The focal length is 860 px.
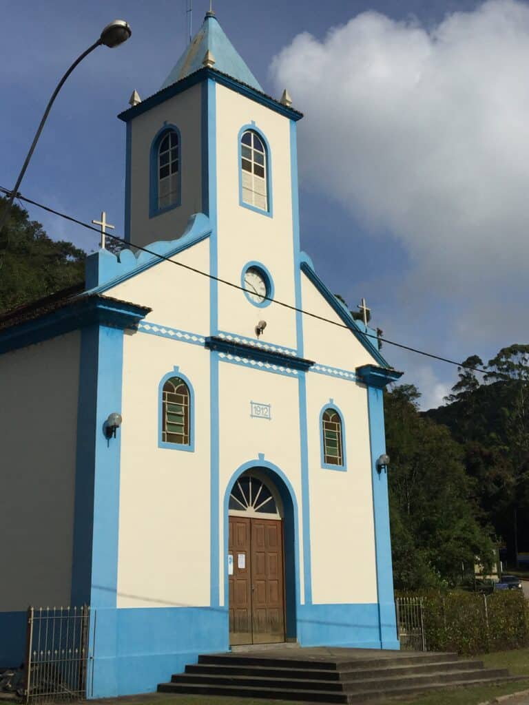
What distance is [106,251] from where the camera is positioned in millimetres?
15266

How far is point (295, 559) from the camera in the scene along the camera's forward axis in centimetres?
1727

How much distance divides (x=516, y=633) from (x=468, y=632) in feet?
7.80

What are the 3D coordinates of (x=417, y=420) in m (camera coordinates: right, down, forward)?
(6.90, 3.07, 38.75)

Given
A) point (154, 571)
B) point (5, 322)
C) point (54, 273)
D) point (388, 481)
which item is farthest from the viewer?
point (54, 273)

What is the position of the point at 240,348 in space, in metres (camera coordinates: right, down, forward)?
(-0.47, -0.08, 17.06)

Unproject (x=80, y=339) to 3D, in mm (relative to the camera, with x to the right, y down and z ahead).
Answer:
(-3267, -238, 15203)

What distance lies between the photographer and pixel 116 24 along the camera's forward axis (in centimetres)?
1059

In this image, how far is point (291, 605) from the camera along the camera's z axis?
17.1 metres

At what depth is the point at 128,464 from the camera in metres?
14.7

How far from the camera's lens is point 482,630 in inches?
802

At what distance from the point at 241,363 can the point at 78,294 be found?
359 cm

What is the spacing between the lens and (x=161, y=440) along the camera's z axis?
1528cm

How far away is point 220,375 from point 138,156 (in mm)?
6227

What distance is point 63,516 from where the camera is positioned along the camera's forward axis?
14.6m

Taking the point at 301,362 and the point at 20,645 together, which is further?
the point at 301,362

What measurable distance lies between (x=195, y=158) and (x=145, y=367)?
17.7ft

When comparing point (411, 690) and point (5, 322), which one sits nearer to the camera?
point (411, 690)

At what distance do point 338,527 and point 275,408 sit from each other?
303 centimetres

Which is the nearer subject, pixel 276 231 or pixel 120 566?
pixel 120 566

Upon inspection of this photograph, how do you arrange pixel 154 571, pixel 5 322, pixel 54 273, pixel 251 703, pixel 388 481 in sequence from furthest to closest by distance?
pixel 54 273
pixel 388 481
pixel 5 322
pixel 154 571
pixel 251 703

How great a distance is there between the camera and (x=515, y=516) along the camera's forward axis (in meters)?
69.9

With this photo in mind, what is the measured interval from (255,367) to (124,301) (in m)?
3.68
